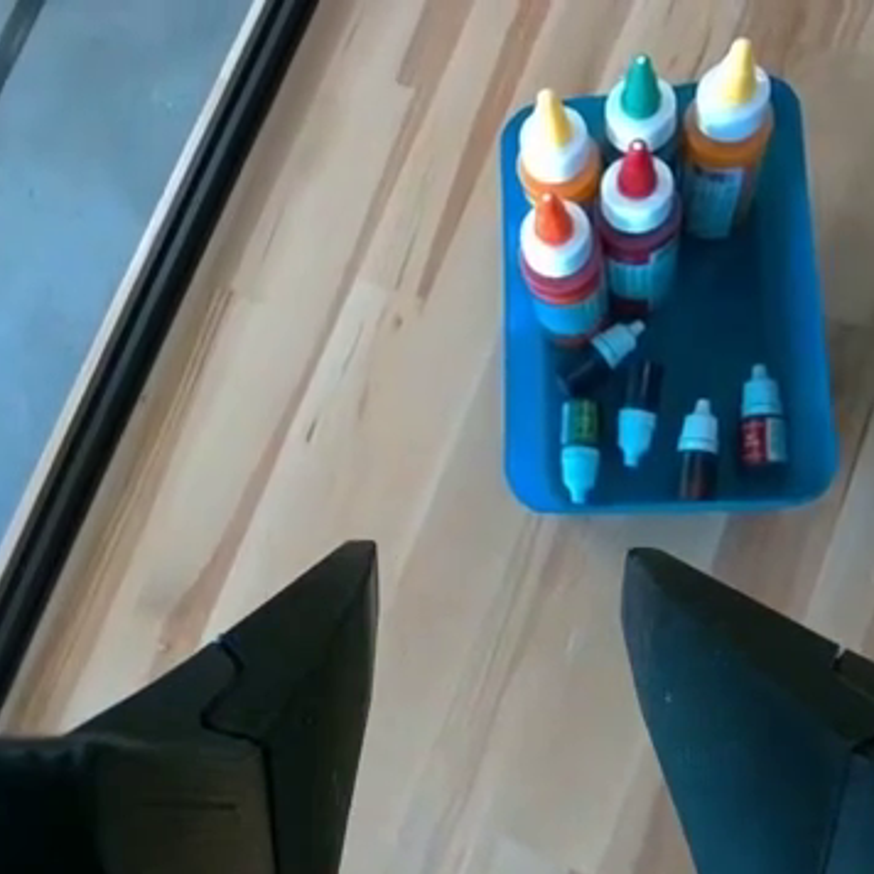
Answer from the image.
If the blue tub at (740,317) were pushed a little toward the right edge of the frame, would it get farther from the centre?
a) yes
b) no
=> a) yes
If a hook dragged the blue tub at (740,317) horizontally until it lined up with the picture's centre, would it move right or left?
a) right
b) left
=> b) left
